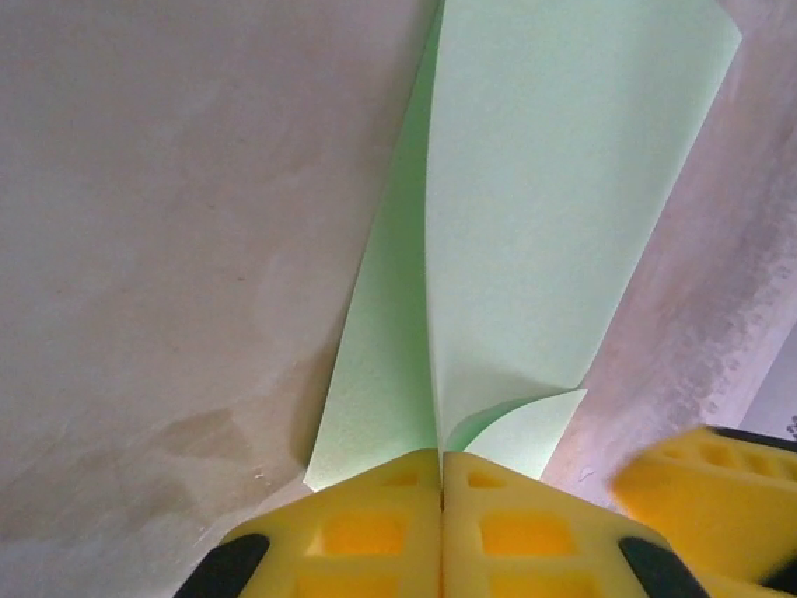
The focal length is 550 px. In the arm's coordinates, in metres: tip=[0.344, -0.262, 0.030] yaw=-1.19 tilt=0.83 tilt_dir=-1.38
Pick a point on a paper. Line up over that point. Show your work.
Paper: pixel (586, 52)
Where the gripper would land: (387, 432)
Error right in the image ≈ 0.049 m
Error up in the image ≈ 0.060 m
Image right, in the arm's axes = (cos(yaw), sin(yaw)) = (cos(-1.19), sin(-1.19)) = (0.372, -0.928)
Image up, in the arm's axes = (-sin(yaw), cos(yaw)) = (0.928, 0.372)
Move = error right × image right + error up × image up = 0.049 × (0.372, -0.928) + 0.060 × (0.928, 0.372) = (0.074, -0.023) m
Goal = tip + move = (0.344, -0.262) + (0.074, -0.023) = (0.418, -0.285) m
Distance to move = √(0.074² + (-0.023)²) = 0.077 m
Already lined up (within 0.02 m)? 0.077 ≥ 0.02, so no
